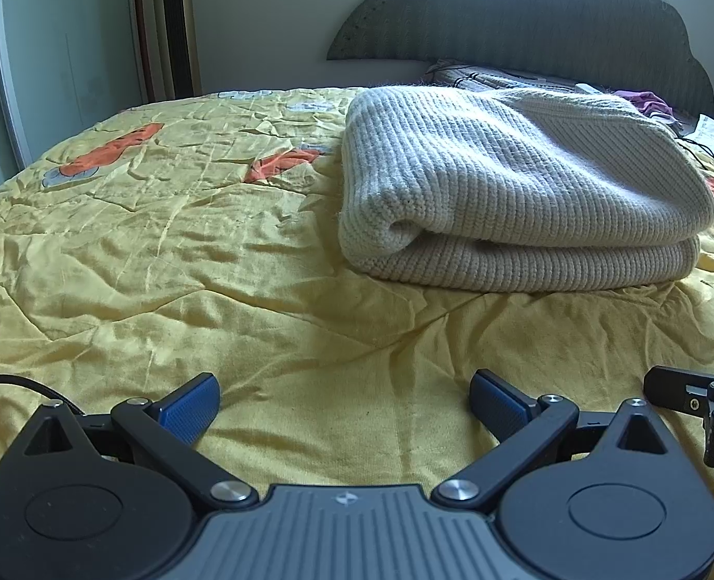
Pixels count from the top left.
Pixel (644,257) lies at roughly 19 centimeters from the camera.
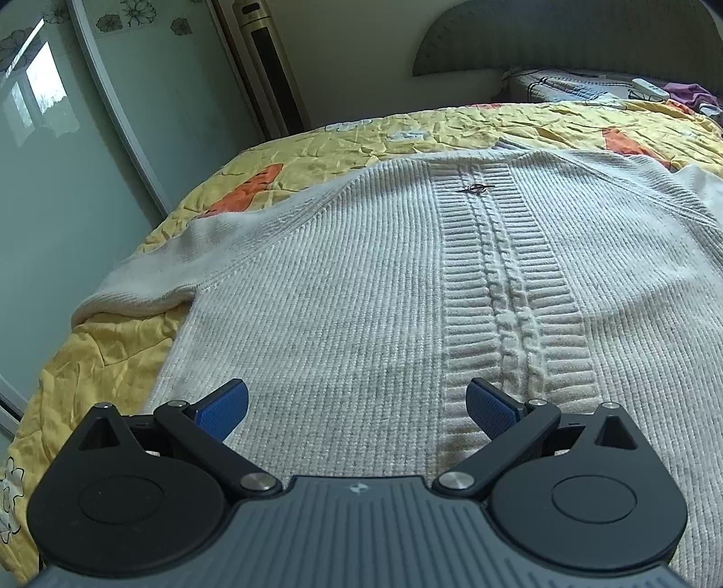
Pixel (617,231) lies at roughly 22 centimeters from the camera.
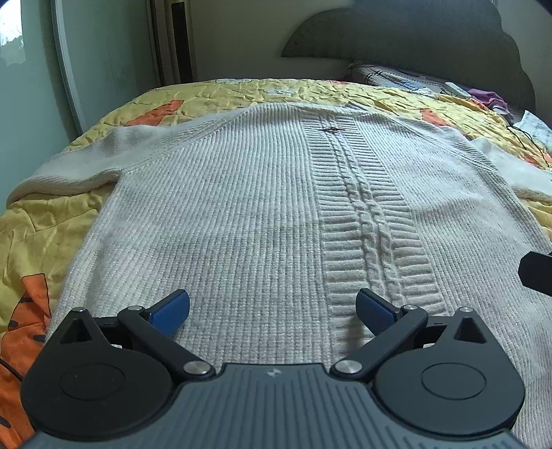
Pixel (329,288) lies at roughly 17 centimeters from the camera.
